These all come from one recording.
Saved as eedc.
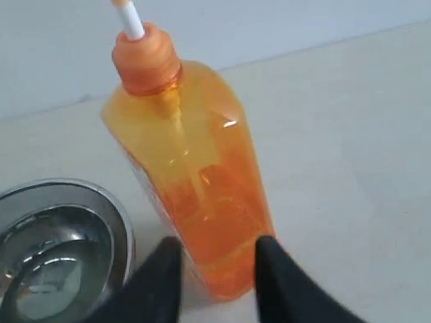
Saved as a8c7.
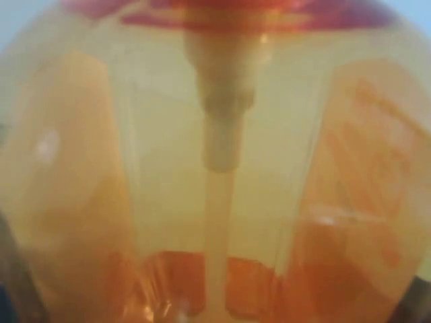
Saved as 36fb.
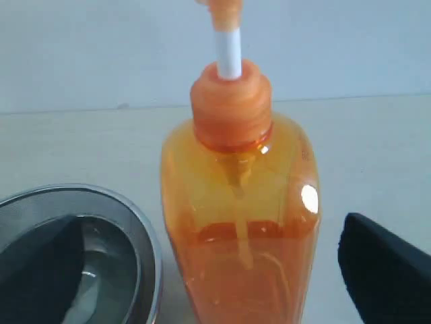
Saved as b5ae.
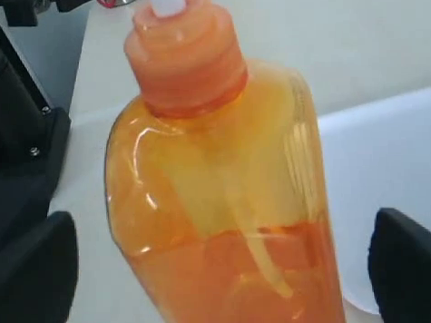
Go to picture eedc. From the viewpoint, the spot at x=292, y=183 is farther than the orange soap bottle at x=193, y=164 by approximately 7.8 in.
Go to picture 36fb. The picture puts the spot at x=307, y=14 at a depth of 17.5 in.
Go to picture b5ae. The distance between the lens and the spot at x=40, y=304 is 3.9 in.
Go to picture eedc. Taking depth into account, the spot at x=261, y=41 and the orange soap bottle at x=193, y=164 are 15.6 in apart.
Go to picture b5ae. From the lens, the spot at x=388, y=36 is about 20.0 in away.
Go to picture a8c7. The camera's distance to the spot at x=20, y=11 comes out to 15.8 in.
